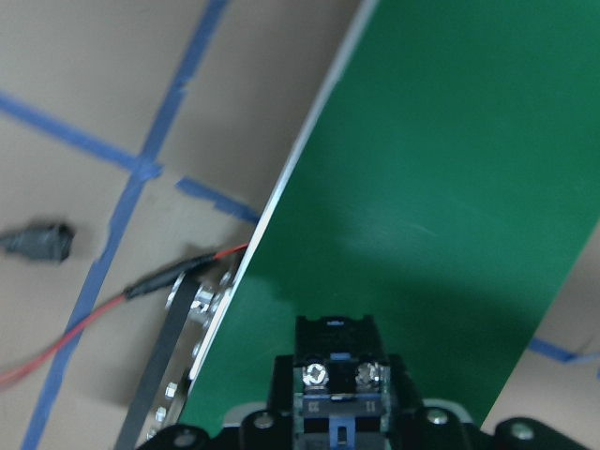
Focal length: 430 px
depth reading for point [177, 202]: 26.2 centimeters
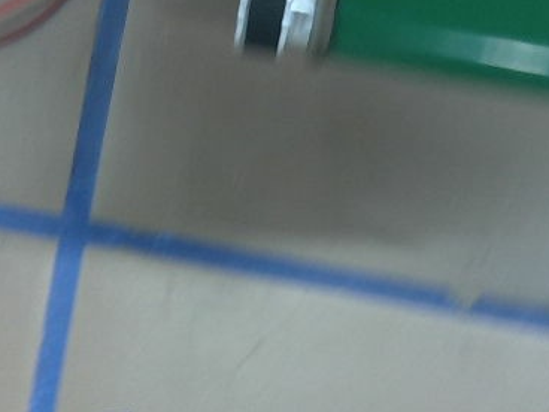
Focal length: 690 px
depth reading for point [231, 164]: 26.6 centimeters
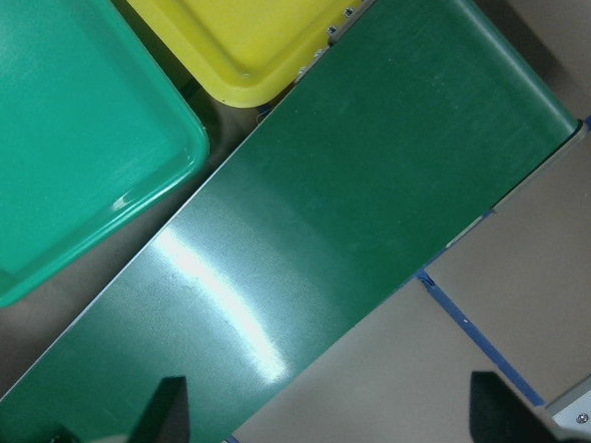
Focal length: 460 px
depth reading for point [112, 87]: 36.2 centimeters
